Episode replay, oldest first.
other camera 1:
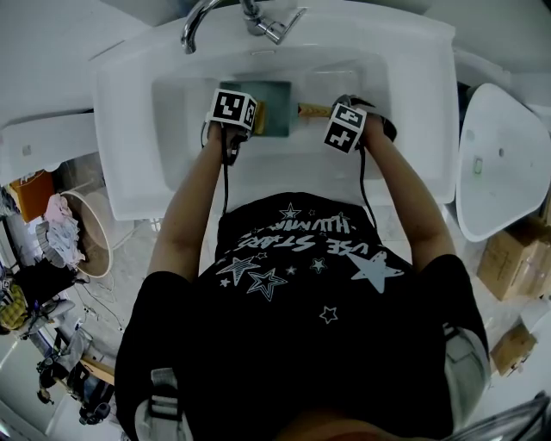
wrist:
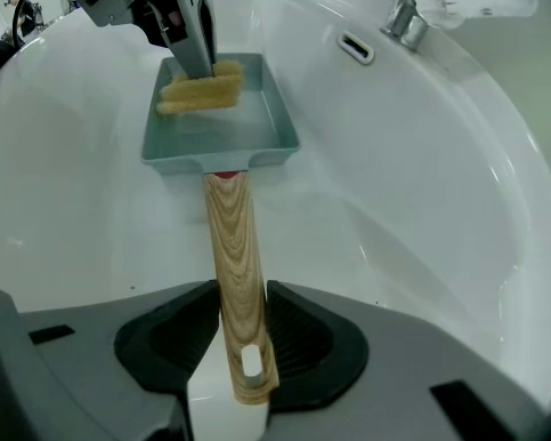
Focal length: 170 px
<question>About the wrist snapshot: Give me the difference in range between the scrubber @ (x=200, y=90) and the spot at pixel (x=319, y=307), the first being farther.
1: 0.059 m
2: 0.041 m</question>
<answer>1: 0.059 m</answer>
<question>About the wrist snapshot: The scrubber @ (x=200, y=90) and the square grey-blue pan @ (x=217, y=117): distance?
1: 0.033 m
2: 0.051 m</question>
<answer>2: 0.051 m</answer>
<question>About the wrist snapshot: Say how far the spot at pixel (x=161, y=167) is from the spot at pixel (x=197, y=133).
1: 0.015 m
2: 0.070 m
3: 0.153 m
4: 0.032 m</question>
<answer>2: 0.070 m</answer>
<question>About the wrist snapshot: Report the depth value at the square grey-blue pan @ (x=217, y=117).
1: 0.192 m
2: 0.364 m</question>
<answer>1: 0.192 m</answer>
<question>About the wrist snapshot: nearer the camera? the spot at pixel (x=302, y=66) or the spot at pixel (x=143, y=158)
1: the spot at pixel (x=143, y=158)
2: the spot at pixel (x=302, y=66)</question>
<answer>1: the spot at pixel (x=143, y=158)</answer>
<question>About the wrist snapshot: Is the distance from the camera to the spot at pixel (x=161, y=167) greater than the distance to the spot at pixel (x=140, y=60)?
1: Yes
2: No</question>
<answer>2: No</answer>
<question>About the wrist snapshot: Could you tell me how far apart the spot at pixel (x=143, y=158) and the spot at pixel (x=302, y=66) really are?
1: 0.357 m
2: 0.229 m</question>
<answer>2: 0.229 m</answer>
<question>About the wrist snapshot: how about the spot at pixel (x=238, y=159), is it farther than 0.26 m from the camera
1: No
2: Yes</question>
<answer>1: No</answer>
